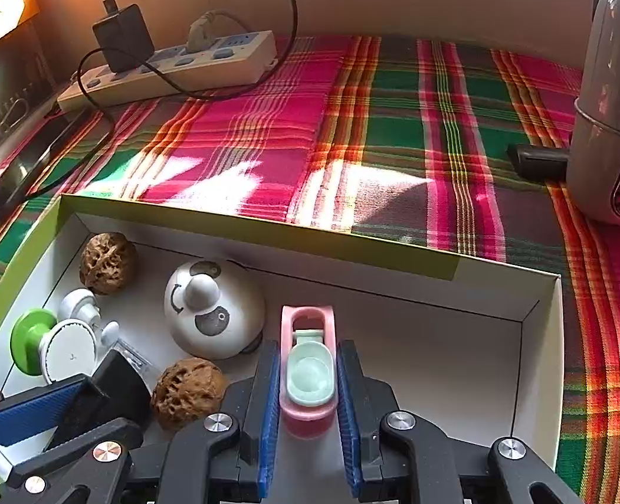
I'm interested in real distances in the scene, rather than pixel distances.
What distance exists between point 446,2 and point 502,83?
114 mm

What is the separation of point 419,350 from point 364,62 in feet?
0.855

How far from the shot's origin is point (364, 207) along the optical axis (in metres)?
0.179

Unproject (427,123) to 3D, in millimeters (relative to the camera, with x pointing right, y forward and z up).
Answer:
(79, 222, 86)

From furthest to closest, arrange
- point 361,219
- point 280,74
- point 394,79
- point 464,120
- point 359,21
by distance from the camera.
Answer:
point 359,21 > point 280,74 > point 394,79 > point 464,120 > point 361,219

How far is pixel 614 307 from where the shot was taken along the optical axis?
0.126 m

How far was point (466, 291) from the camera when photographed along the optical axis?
0.407 ft

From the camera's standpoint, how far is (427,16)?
300 mm

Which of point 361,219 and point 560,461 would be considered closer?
point 560,461

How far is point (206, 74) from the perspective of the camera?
0.279 metres

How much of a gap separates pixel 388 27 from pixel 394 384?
1.152 ft

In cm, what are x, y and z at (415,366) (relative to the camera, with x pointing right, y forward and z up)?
(3.9, 12.7, -4.2)

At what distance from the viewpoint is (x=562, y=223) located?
159 mm

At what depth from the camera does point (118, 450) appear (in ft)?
0.208

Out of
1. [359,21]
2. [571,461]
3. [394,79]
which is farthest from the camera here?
[359,21]

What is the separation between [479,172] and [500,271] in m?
0.100

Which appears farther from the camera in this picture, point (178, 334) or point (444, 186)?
point (444, 186)

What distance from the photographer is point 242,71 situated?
0.275m

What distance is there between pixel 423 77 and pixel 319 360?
25.2 centimetres

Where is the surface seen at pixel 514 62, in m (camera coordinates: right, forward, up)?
(0.199, 0.277, 0.185)

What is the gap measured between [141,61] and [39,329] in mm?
285

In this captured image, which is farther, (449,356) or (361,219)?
(361,219)

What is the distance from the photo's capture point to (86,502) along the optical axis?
5.1cm
